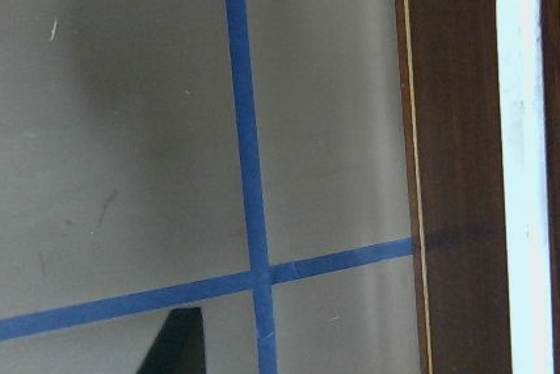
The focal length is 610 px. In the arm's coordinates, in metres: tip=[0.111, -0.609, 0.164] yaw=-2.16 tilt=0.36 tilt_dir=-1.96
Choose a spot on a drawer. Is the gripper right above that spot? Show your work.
Drawer: pixel (466, 112)
Spot straight below the gripper: (255, 200)
Error right in the image ~ 0.086 m
Error up in the image ~ 0.046 m
Image right, in the arm's axes = (cos(yaw), sin(yaw)) = (cos(-2.16), sin(-2.16)) = (-0.556, -0.831)
Image up, in the arm's axes = (-sin(yaw), cos(yaw)) = (0.831, -0.556)
Move = error right * image right + error up * image up = 0.086 * (-0.556, -0.831) + 0.046 * (0.831, -0.556) = (-0.010, -0.097) m
New position = tip + move = (0.111, -0.609) + (-0.010, -0.097) = (0.101, -0.706) m
Distance to move = sqrt((-0.010)**2 + (-0.097)**2) = 0.098 m
Lined up (within 0.02 m)? 0.098 >= 0.02, so no
